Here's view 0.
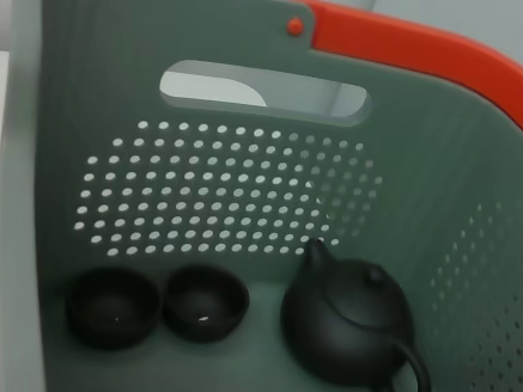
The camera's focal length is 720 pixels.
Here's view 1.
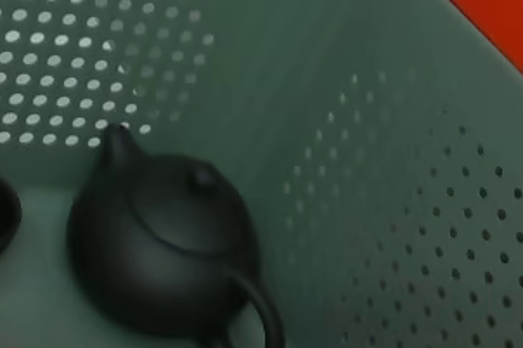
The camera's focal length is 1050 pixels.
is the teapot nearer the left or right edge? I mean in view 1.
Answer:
left
